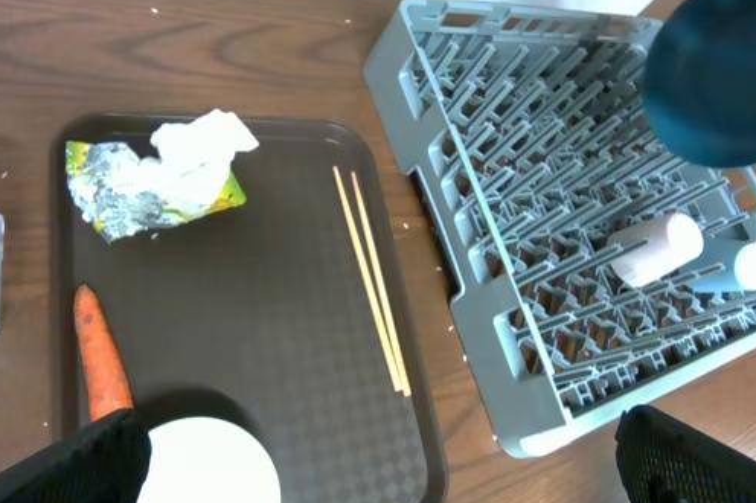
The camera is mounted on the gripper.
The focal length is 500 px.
From the tips of the fingers, how far is it to the shallow black tray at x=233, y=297? Answer in a sentence.
The gap between the jaw tips and the shallow black tray is about 14.6 inches.
What's the approach distance from the fingertips to the small orange carrot? Answer in a sentence.
The fingertips would come level with the small orange carrot after a forward move of 8.2 inches.
Left/right offset of the small orange carrot with respect to the end effector? Answer in a sentence.
The off-center distance of the small orange carrot from the gripper centerline is 7.9 inches left.
